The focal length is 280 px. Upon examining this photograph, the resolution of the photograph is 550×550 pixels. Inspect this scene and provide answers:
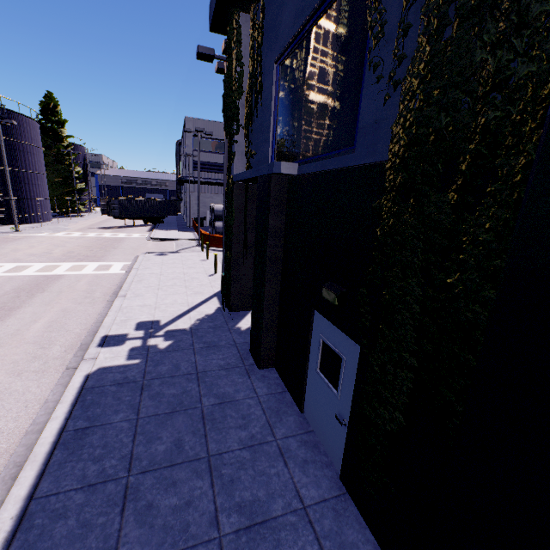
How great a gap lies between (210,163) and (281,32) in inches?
1476

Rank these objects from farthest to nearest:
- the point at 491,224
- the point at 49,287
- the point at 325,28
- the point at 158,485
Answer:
the point at 49,287 > the point at 325,28 > the point at 158,485 > the point at 491,224

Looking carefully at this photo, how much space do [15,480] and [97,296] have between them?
923 cm

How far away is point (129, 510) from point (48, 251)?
22.6 m

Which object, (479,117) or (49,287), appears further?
(49,287)

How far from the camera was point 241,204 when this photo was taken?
10008mm

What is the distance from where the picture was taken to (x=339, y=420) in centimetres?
447

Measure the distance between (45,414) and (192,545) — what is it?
14.1ft

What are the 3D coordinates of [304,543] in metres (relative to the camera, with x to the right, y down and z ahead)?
(0.40, 3.58, 3.67)

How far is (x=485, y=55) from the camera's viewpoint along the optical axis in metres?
1.38

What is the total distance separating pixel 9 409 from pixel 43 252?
18567 mm

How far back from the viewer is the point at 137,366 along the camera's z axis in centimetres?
716

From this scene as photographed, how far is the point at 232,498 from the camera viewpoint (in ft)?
13.6

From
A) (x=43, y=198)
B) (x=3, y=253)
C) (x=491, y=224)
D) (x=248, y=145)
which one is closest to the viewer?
(x=491, y=224)

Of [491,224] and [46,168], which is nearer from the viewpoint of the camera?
[491,224]

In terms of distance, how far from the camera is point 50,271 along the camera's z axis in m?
15.5

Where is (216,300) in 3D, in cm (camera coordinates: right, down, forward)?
(-260, 112, 1215)

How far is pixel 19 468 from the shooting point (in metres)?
4.57

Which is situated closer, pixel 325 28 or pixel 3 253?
pixel 325 28

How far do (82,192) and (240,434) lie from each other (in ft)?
201

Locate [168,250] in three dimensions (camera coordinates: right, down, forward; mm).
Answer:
(-9186, -2103, 23609)

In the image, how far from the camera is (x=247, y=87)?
28.7ft

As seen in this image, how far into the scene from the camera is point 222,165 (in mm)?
41531
